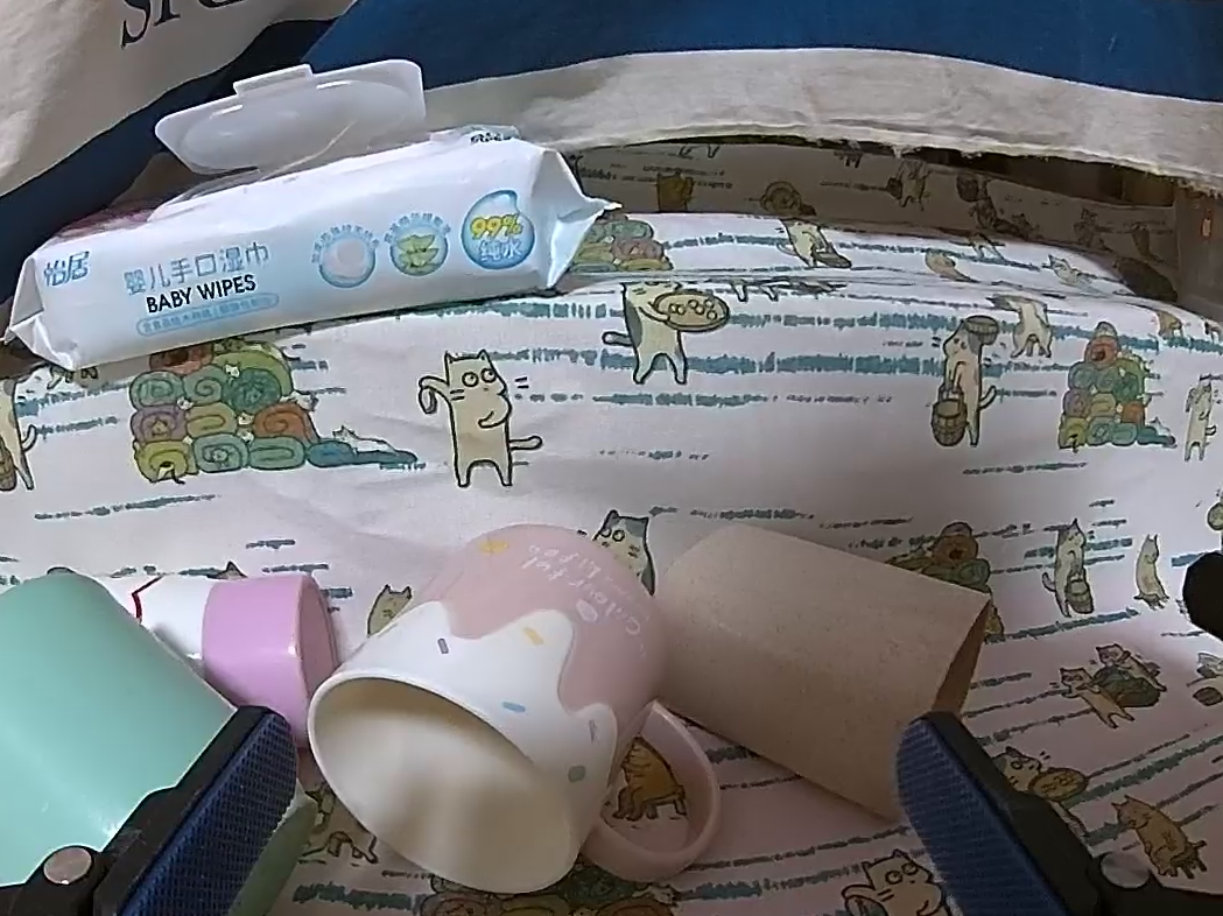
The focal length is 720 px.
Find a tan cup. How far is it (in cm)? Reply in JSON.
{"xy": [812, 655], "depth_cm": 20.6}
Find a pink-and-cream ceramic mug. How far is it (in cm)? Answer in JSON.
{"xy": [475, 734], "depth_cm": 15.8}
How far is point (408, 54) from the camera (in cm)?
24.7
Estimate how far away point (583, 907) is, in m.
0.183
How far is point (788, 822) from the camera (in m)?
0.210
